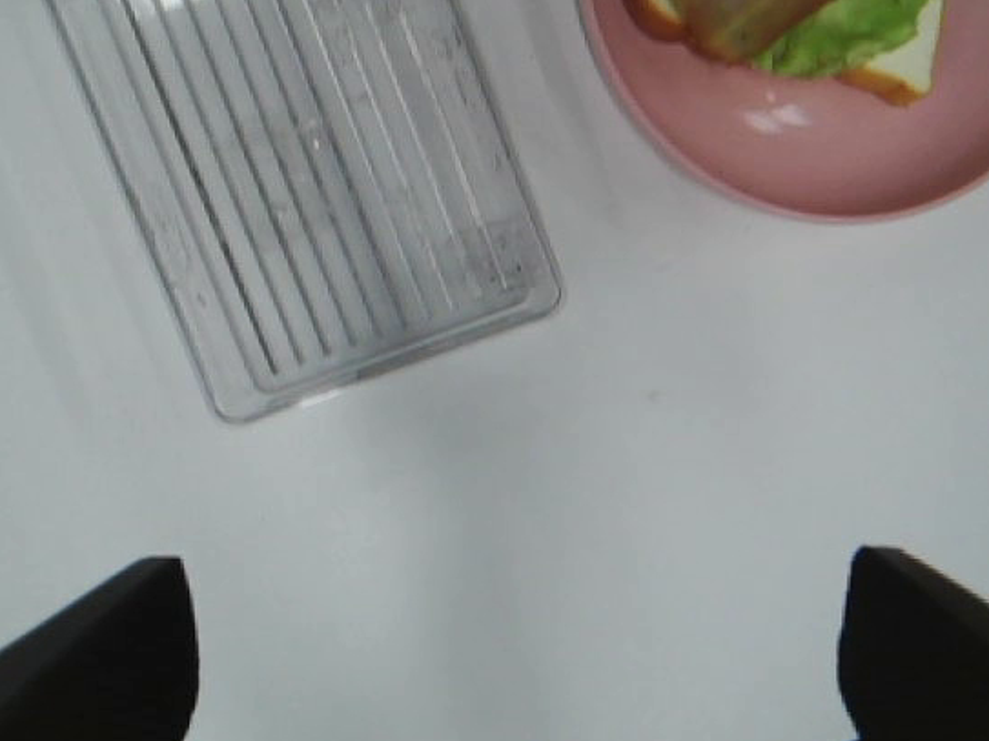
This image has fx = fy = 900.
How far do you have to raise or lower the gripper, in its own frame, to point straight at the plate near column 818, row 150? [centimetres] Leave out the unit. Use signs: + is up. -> +2.8
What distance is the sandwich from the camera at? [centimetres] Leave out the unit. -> 34.8
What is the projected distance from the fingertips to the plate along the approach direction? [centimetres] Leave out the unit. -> 27.9
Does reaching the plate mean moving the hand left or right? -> right
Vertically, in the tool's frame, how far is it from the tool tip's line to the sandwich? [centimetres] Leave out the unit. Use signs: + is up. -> +7.2
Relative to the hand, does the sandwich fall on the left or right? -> right
